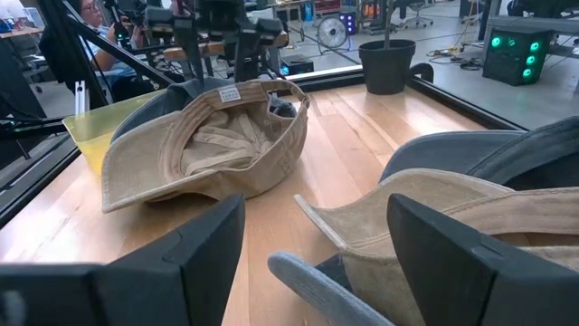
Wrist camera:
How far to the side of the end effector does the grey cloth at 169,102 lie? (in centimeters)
left by 19.6 centimeters

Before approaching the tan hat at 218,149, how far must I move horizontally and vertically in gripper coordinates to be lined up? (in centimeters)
left by 10.9 centimeters, then down by 7.2 centimeters

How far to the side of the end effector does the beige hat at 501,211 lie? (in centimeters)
right by 14.6 centimeters

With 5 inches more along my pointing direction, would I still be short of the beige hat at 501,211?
no

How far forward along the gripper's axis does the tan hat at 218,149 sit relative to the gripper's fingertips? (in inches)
approx. 11.3 inches

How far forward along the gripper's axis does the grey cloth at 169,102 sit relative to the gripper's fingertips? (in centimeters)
approx. 35.8 centimeters

